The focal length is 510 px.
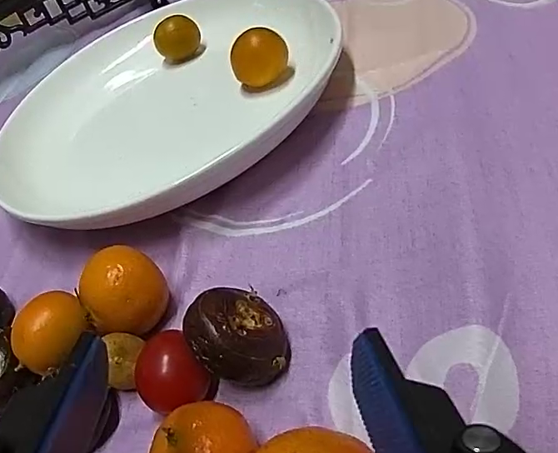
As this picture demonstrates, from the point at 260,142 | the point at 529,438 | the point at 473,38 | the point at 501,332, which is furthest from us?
the point at 473,38

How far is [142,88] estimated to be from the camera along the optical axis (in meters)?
0.38

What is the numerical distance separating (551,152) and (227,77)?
220mm

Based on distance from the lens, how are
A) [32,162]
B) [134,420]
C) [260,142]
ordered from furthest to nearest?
[32,162] > [260,142] > [134,420]

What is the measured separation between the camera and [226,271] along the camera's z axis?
23.6 cm

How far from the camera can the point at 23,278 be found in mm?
274

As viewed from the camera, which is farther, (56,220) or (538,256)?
(56,220)

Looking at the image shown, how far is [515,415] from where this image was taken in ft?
0.49

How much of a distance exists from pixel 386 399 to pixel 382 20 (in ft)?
1.04

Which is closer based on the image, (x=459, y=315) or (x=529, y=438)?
(x=529, y=438)

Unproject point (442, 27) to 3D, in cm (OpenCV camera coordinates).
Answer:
(11.3, -13.3, 31.8)

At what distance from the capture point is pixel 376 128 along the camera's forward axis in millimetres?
271

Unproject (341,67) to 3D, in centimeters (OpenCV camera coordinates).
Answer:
(4.1, -10.3, 32.1)

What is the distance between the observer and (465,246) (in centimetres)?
20.2

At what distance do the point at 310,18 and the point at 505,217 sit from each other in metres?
0.20

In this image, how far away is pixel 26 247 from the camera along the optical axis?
29.3 cm

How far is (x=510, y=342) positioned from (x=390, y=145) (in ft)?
0.41

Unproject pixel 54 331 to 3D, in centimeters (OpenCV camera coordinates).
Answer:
(-9.6, 4.6, 20.2)

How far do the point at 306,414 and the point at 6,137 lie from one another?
29.7cm

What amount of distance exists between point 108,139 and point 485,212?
0.825 ft

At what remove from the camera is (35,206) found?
0.29 meters

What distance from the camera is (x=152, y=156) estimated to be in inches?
12.12

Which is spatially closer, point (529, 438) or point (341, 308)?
point (529, 438)
